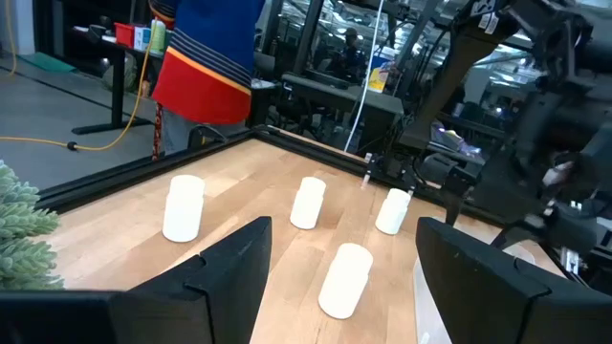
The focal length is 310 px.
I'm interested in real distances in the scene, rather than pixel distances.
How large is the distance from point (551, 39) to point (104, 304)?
418 millimetres

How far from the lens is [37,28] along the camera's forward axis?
408.5cm

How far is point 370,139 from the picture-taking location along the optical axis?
115.3 centimetres

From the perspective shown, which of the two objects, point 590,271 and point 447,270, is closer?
point 447,270

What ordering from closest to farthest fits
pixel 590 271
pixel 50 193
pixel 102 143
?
pixel 50 193 → pixel 590 271 → pixel 102 143

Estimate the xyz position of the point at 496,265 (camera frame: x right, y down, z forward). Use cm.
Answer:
(4.1, 2.0, 6.7)

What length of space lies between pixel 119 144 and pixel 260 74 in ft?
4.627

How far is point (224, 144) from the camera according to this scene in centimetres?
67.7

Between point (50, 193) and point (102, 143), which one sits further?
point (102, 143)

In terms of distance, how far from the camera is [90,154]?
2394mm

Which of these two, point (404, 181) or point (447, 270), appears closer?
point (447, 270)

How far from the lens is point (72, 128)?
2690 millimetres

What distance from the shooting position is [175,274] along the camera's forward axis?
0.215 ft

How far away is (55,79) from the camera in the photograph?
148.49 inches

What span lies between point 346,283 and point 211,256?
0.257 meters

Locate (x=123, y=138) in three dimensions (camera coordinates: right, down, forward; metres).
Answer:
(-1.723, -0.349, 2.858)

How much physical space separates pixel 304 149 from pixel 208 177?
326mm

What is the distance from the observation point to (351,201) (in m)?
0.618

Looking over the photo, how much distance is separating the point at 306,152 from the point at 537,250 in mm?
561

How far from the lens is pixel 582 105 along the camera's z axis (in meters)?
0.273

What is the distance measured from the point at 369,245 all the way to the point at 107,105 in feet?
12.831

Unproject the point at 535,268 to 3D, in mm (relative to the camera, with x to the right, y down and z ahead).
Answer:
(48, 20, 65)

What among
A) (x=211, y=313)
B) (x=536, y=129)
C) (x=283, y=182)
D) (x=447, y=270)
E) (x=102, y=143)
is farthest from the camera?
(x=102, y=143)
